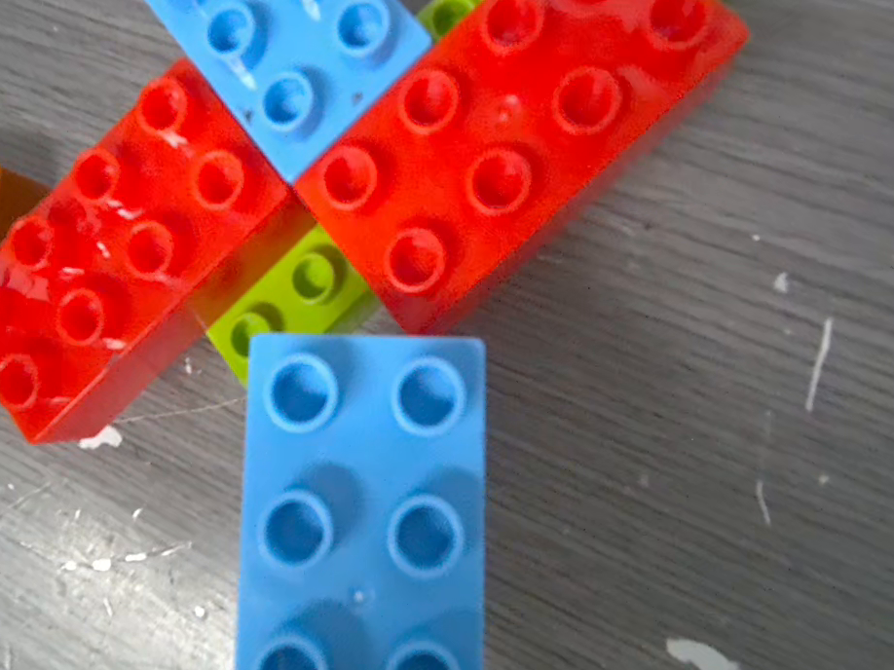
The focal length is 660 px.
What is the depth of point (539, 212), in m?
0.100
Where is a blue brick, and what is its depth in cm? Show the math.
Position in the image: (367, 411)
Opposite edges: (238, 604), (483, 615)
Apparent span = sqrt((483 - 238)^2 + (615 - 604)^2) = 245 px
Actual span ≈ 3.0 cm
Depth = focal length * actual span / apparent span = 660 * 3.0 / 245 = 8.1 cm
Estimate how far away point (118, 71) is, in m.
0.161
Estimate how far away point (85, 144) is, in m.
0.162
